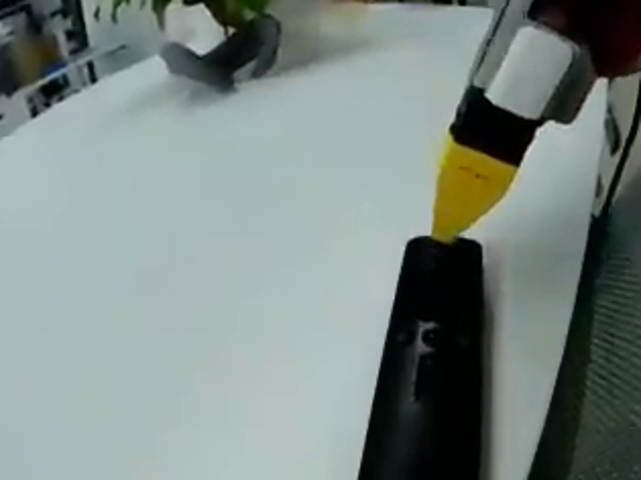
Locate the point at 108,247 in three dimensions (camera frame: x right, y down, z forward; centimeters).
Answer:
(-14.7, 0.0, 27.1)

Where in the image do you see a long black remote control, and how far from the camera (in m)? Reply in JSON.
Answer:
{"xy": [420, 399], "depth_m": 0.122}

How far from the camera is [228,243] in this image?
246 mm

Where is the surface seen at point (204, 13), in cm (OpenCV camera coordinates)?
(-19.4, -34.8, 58.1)

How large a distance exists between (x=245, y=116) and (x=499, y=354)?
0.363m

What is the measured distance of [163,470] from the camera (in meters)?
0.136

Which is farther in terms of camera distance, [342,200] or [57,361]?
[342,200]

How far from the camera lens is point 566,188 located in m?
0.246

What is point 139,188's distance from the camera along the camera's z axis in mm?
338

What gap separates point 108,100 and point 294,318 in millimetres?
724

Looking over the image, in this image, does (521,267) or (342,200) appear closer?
(521,267)

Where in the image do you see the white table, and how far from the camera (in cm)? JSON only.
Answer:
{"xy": [110, 308], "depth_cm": 21.8}

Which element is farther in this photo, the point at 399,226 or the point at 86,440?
the point at 399,226

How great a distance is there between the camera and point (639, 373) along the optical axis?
12.2 centimetres

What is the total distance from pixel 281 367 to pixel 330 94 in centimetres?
35.6

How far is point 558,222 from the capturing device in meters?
0.217

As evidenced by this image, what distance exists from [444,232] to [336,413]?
83 mm

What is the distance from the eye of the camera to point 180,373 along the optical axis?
6.81 inches

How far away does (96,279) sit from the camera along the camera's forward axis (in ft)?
0.798
